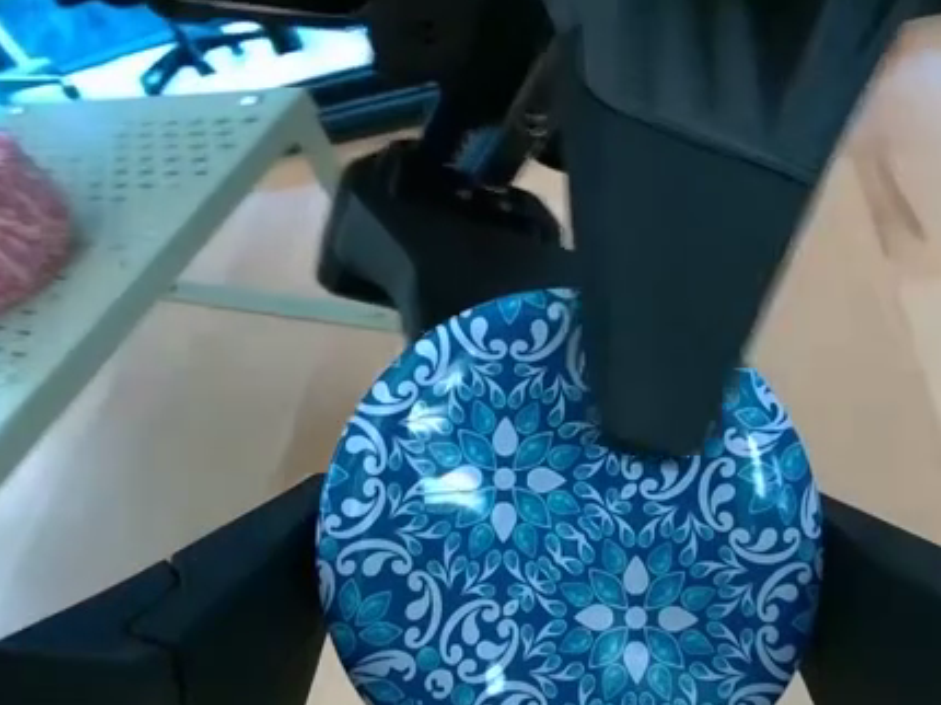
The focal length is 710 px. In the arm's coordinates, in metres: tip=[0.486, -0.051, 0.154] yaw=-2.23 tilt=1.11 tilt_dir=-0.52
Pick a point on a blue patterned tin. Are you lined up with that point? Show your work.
Blue patterned tin: at (570, 528)
Where the gripper would land if lowered straight down: (549, 507)
Offset right in the picture ≈ 0.006 m
Offset up in the picture ≈ -0.014 m
Picture right, in the arm's axes = (cos(yaw), sin(yaw)) = (cos(-2.23), sin(-2.23)) = (-0.612, -0.790)
Picture up, in the arm's axes = (-sin(yaw), cos(yaw)) = (0.790, -0.612)
Move = offset right × picture right + offset up × picture up = 0.006 × (-0.612, -0.790) + (-0.014) × (0.790, -0.612) = (-0.015, 0.004) m
New position = tip + move = (0.486, -0.051) + (-0.015, 0.004) = (0.471, -0.047) m
Distance to move = √((-0.015)² + 0.004²) = 0.016 m
Lined up (within 0.02 m)? 0.016 < 0.02, so yes
